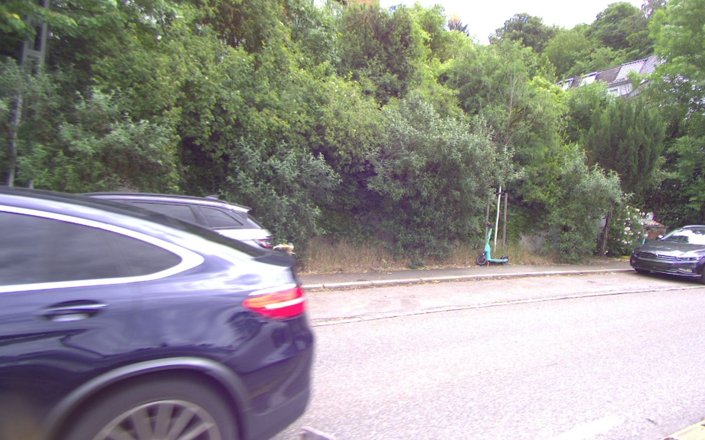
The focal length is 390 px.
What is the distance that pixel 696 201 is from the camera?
58.8ft

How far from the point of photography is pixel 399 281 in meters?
8.28

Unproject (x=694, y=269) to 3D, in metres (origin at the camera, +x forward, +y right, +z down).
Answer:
(10.15, 9.05, 1.25)

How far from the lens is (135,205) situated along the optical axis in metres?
1.96

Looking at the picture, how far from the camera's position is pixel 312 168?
8.20 meters

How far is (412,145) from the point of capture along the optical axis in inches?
399

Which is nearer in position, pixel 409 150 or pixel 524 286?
pixel 524 286

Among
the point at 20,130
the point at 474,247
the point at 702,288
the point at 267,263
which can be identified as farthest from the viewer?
the point at 474,247

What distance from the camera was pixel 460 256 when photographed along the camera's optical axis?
11.2 metres

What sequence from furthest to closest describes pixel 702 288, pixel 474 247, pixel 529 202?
1. pixel 529 202
2. pixel 474 247
3. pixel 702 288

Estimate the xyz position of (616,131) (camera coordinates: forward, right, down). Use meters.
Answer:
(13.30, 9.10, -2.93)

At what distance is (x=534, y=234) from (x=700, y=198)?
1068cm

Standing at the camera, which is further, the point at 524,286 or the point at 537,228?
the point at 537,228

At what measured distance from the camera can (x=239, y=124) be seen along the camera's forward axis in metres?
8.29

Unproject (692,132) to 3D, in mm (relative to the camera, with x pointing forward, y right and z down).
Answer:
(17997, 15875, -3926)

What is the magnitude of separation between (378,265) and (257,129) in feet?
14.0

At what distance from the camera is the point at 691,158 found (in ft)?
56.1

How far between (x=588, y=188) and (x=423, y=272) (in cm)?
647

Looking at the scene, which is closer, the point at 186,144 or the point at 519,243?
the point at 186,144

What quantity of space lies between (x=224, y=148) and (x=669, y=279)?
37.3 feet

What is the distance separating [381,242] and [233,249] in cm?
822

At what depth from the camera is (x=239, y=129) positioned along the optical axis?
8.18 m

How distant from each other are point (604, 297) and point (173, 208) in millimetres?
8202
